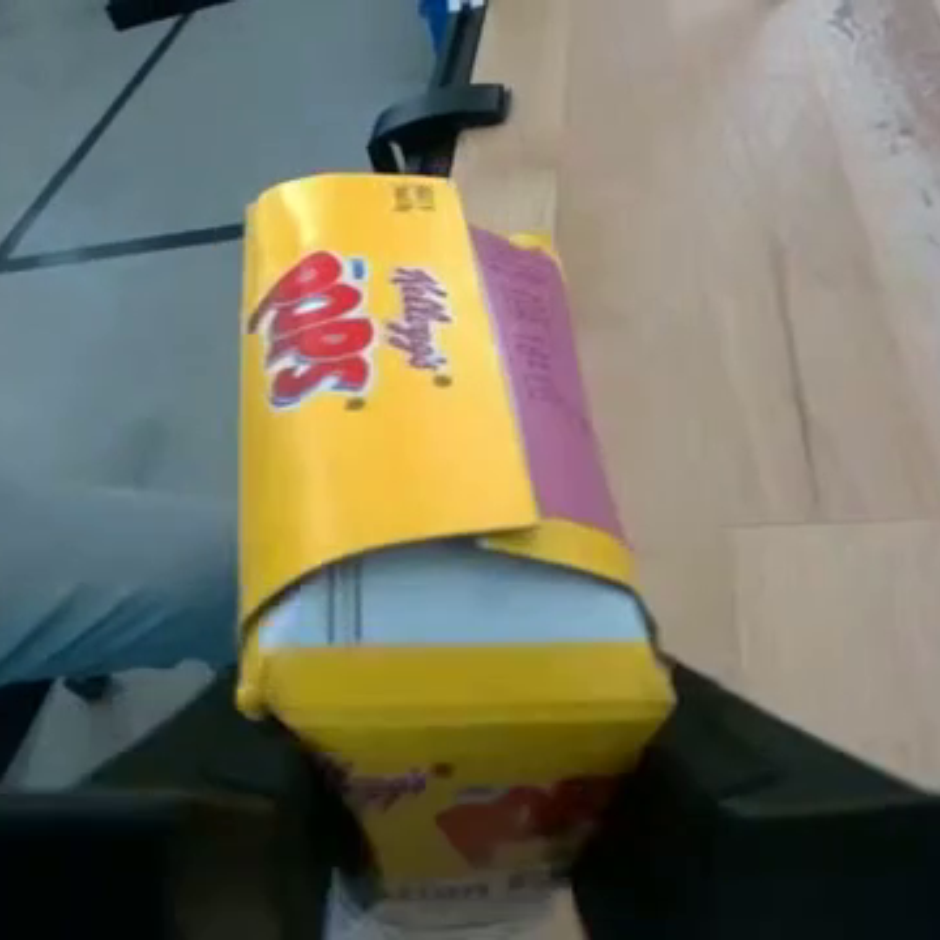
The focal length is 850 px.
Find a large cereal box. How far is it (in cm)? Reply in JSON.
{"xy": [450, 656], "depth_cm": 7.0}
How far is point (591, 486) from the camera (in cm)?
8.3
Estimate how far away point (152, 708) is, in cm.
115.4
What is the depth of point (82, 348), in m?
1.874
